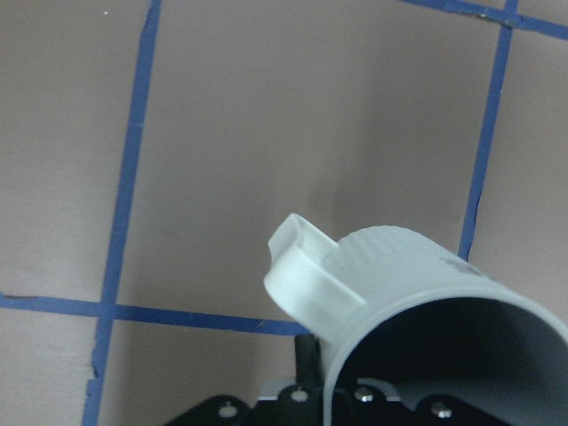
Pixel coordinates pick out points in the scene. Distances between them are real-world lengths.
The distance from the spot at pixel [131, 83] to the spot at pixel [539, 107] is 11.3 inches.
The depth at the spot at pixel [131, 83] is 10.2 inches.
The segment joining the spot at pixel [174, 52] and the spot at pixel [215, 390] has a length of 8.9 inches.
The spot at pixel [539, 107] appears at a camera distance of 11.9 inches.
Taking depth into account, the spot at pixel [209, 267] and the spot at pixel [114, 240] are 2.5 inches apart.
